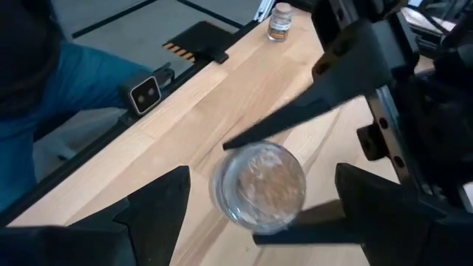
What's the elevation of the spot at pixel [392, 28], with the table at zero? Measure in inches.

8.6

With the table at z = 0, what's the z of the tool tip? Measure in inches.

6.7

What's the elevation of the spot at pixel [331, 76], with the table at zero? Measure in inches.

7.8

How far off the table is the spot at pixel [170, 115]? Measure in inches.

0.0

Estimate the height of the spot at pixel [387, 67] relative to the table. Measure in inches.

8.3

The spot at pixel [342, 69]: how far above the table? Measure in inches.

8.0

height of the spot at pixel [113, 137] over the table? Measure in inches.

0.0

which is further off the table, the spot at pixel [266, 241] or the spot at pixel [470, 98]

spot at pixel [470, 98]

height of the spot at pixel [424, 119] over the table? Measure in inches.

7.6

